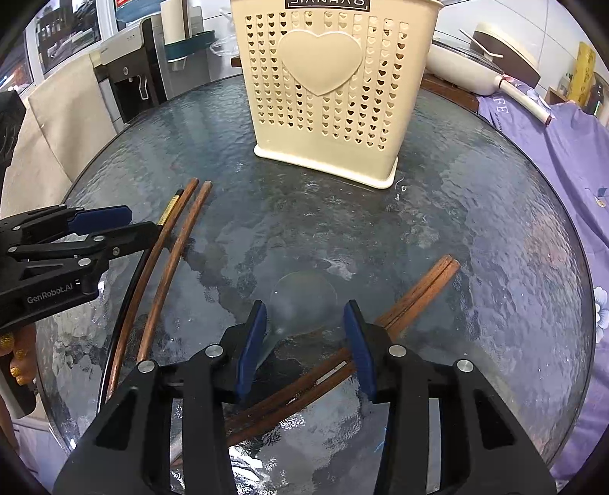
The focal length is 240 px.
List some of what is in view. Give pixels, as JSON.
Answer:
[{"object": "clear plastic spoon", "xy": [303, 298]}]

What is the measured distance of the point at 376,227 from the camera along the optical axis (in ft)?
0.541

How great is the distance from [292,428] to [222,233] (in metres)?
0.134

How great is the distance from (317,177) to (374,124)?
0.225ft

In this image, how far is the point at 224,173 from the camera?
20.1 centimetres

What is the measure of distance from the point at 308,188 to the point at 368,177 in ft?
0.167

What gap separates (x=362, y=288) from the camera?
0.139m

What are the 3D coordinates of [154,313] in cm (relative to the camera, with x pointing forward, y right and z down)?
(12.2, -9.3, 4.2)

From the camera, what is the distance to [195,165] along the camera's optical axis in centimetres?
21.0

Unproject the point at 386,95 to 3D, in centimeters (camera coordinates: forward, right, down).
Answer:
(12.2, 5.3, -9.7)

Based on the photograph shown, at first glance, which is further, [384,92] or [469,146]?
[469,146]

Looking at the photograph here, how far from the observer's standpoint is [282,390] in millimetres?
104

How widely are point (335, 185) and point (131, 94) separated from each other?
964 mm

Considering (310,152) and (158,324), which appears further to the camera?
(310,152)

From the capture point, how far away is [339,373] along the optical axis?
4.34 inches

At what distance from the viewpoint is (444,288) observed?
138mm

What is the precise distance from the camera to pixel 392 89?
0.381 ft

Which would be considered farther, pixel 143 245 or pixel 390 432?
pixel 143 245
